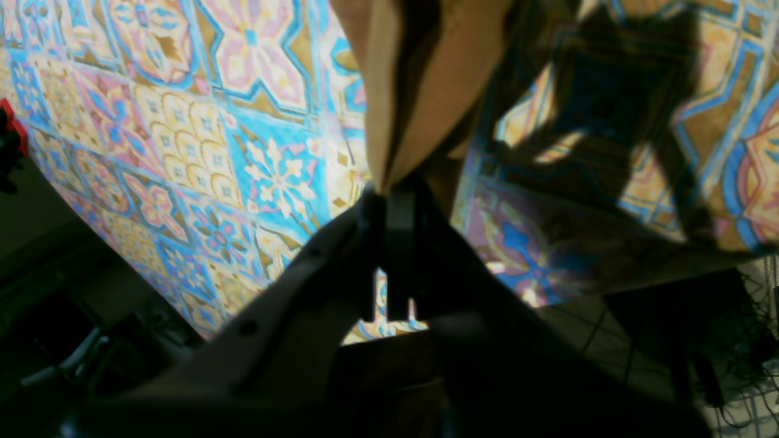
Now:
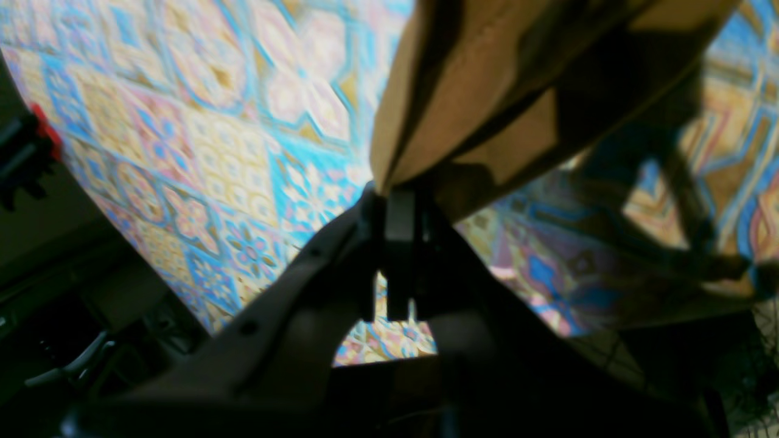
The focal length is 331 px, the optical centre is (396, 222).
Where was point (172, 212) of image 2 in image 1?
[136, 199]
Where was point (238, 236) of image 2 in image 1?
[205, 221]
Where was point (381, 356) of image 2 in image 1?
[359, 337]
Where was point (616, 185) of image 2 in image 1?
[590, 138]
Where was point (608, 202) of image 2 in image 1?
[581, 158]
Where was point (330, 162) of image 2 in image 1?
[289, 134]
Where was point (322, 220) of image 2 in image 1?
[287, 198]
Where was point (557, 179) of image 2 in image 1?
[527, 135]
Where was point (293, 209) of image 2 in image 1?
[257, 188]
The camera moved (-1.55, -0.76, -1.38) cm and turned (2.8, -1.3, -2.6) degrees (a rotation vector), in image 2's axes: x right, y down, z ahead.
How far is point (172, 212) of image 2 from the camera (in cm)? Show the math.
Match in image 1: (136, 199)
Lens distortion: small
With the camera's turn undone = (136, 199) rotated by (-2.8, 1.3, 2.6) degrees = (150, 204)
Shift in x = 150 - 172 = -22 px
Pixels from centre = 150 - 396 = -246 px
Depth = (focal length · move right - pixels from centre · move ahead) / shift = (331 · (-1.55) - (-246) · (-1.38)) / (-22) = (-513.05 - 339.48) / (-22) = -852.53 / (-22) = 38.8 cm
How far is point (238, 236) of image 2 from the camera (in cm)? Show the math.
Match in image 1: (205, 221)
Lens distortion: small
With the camera's turn undone = (205, 221) rotated by (-2.8, 1.3, 2.6) degrees = (215, 229)
Shift in x = 215 - 238 = -23 px
Pixels from centre = 215 - 396 = -181 px
Depth = (focal length · move right - pixels from centre · move ahead) / shift = (331 · (-1.55) - (-181) · (-1.38)) / (-23) = (-513.05 - 249.78) / (-23) = -762.83 / (-23) = 33.2 cm
